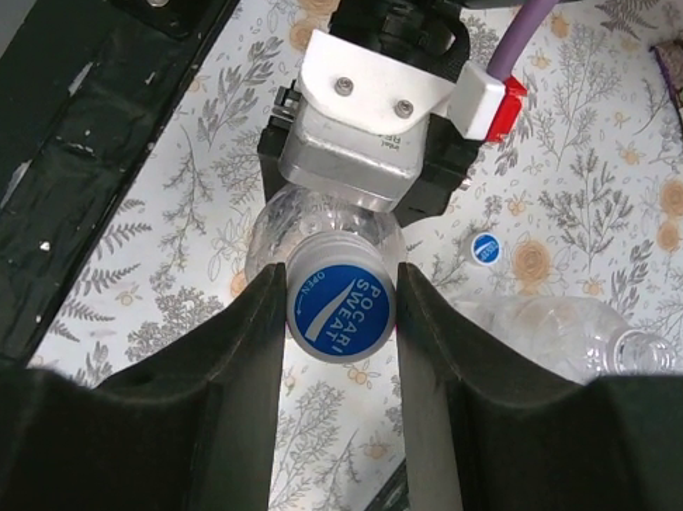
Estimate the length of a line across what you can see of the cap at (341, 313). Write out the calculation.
Physical size ~ 3.4 cm
Edges: (341, 232), (341, 361)
Size in pixels = 361 - 232 = 129 px
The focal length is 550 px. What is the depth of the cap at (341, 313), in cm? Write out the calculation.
Distance = focal length * physical size / size in pixels = 550 * 3.4 / 129 = 14.5 cm
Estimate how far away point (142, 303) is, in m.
0.414
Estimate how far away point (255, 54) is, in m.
0.457
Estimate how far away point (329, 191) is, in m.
0.179
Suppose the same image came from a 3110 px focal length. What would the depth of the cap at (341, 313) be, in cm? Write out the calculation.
Distance = focal length * physical size / size in pixels = 3110 * 3.4 / 129 = 82.0 cm
